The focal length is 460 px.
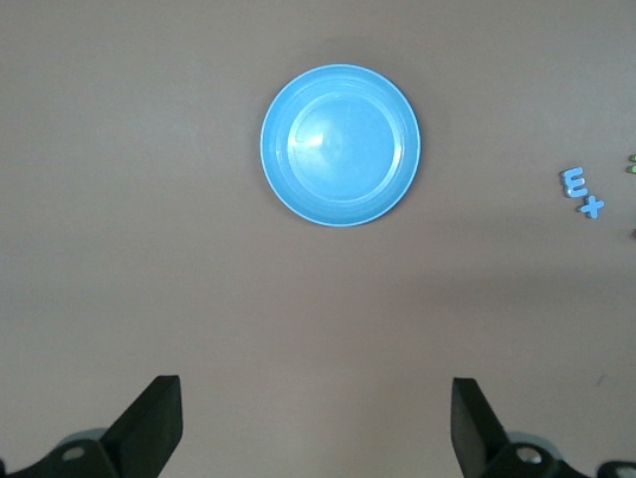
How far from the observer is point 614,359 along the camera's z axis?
0.599 metres

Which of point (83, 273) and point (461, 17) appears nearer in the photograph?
point (461, 17)

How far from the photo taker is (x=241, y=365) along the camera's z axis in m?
0.650

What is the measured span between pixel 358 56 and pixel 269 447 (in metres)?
0.550

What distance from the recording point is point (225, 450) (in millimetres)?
672

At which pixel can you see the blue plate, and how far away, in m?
[339, 145], 0.584 m

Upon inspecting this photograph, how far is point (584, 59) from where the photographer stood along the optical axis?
21.48 inches

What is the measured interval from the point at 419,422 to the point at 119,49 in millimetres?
642

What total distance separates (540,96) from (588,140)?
0.083 metres

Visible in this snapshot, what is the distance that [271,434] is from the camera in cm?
66.1

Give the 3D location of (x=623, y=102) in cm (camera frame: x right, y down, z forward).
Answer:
(38.5, -17.2, 54.9)

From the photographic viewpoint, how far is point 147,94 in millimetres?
604

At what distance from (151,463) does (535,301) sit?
1.888 ft

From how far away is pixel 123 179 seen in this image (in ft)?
2.048

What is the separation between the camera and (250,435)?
66.5cm

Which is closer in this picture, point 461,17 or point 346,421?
point 461,17

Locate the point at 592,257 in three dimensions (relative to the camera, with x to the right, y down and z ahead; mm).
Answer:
(362, 25, 582)
